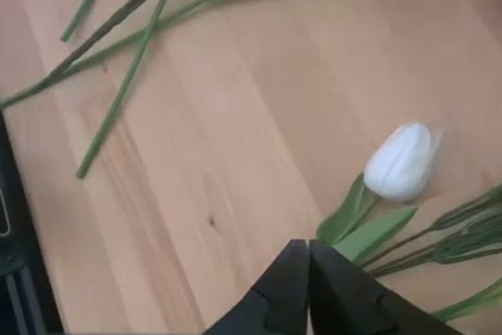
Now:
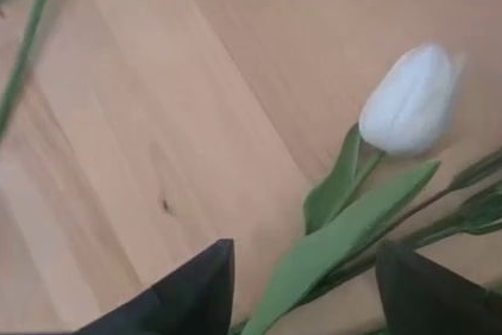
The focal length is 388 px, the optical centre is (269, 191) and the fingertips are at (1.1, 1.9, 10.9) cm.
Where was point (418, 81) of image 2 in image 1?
[404, 150]
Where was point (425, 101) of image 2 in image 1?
[409, 164]
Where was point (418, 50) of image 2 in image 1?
[407, 126]
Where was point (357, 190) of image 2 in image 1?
[359, 222]
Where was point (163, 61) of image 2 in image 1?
[220, 113]
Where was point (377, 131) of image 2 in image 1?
[374, 182]
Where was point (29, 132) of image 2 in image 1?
[115, 158]
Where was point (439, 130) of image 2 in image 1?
[422, 184]
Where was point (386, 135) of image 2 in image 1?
[380, 185]
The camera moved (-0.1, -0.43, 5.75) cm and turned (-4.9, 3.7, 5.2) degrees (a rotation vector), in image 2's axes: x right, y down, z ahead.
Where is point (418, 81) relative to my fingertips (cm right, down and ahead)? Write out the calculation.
In image 1: (404, 150)
Lens distortion: small
Corrected for the turn = (404, 150) rotated by (4.9, -3.7, -5.2) degrees = (372, 106)
Disparity in x = 372 − 418 = -46 px
Pixels from centre = 372 − 269 = 103 px
Depth = (focal length × move right − pixels from centre × move ahead) ÷ disparity = (388 × (-0.1) − 103 × 5.75) ÷ (-46) = (-38.8 − 592.25) ÷ (-46) = -631.05 ÷ (-46) = 13.7 cm
Right of the camera = (x − centre x) × depth ÷ focal length = (418 − 269) × 13.7 ÷ 388 = 5.3 cm
Down from the camera = (y − centre y) × depth ÷ focal length = (81 − 191) × 13.7 ÷ 388 = -3.9 cm
From the fingertips = (right, down, depth) − fingertips = (5.3, -3.9, 13.7) − (1.1, 1.9, 10.9) = (4.2, -5.8, 2.8) cm
Would the fingertips close on that exact spot? no
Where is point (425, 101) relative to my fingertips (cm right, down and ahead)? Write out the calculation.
In image 1: (409, 164)
Lens distortion: small
Corrected for the turn = (409, 164) rotated by (4.9, -3.7, -5.2) degrees = (378, 120)
Disparity in x = 378 − 425 = -47 px
Pixels from centre = 378 − 269 = 109 px
Depth = (focal length × move right − pixels from centre × move ahead) ÷ disparity = (388 × (-0.1) − 109 × 5.75) ÷ (-47) = (-38.8 − 626.75) ÷ (-47) = -665.55 ÷ (-47) = 14.2 cm
Right of the camera = (x − centre x) × depth ÷ focal length = (425 − 269) × 14.2 ÷ 388 = 5.7 cm
Down from the camera = (y − centre y) × depth ÷ focal length = (101 − 191) × 14.2 ÷ 388 = -3.3 cm
From the fingertips = (right, down, depth) − fingertips = (5.7, -3.3, 14.2) − (1.1, 1.9, 10.9) = (4.6, -5.2, 3.3) cm
Would the fingertips close on that exact spot? no
